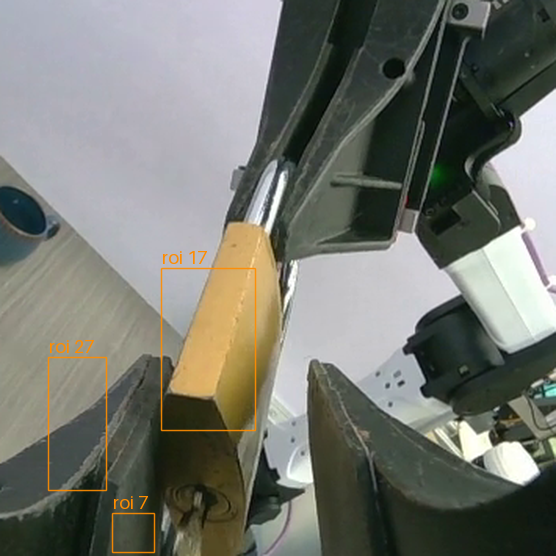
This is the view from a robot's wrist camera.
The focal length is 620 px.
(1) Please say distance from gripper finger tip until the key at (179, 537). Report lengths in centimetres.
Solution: 4
